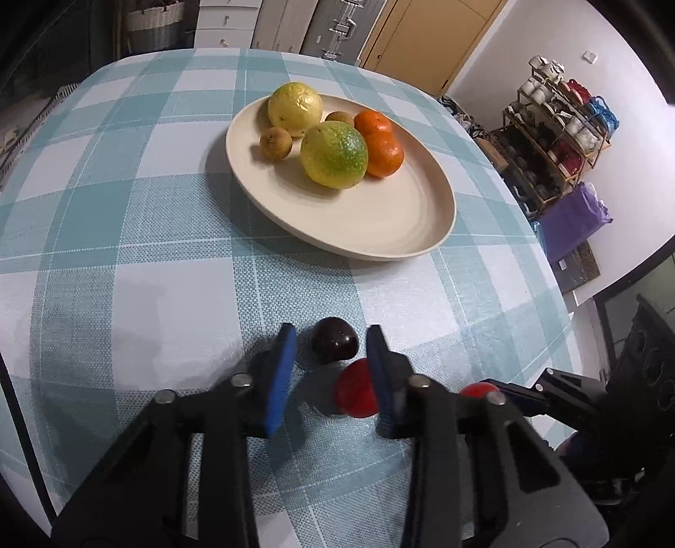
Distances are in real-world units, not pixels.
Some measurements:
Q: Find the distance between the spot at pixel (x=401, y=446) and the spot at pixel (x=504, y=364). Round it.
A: 0.14 m or so.
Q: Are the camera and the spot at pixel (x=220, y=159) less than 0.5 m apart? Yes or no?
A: yes
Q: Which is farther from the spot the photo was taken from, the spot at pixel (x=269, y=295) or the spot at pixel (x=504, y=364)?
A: The spot at pixel (x=504, y=364) is deeper.
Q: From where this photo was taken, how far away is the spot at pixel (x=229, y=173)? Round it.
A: Roughly 0.19 m from the viewpoint.
